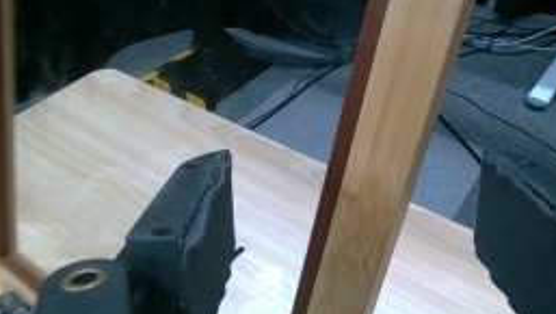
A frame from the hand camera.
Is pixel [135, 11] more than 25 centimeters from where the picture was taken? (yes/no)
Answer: no
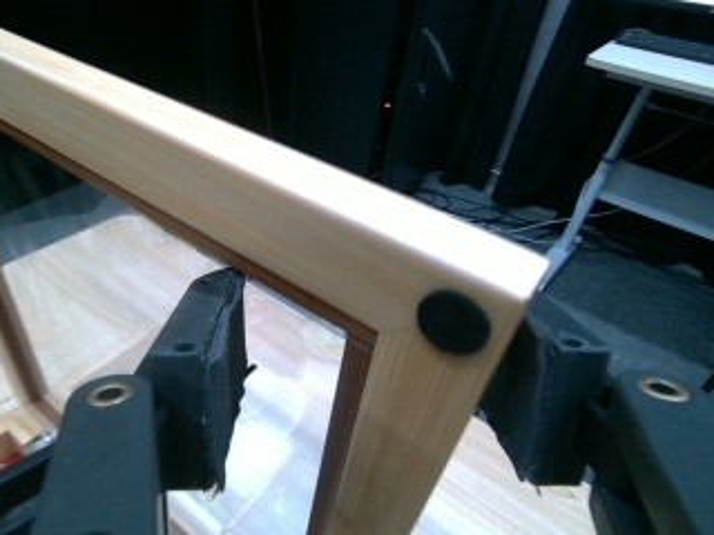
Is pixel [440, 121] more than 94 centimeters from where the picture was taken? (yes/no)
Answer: yes
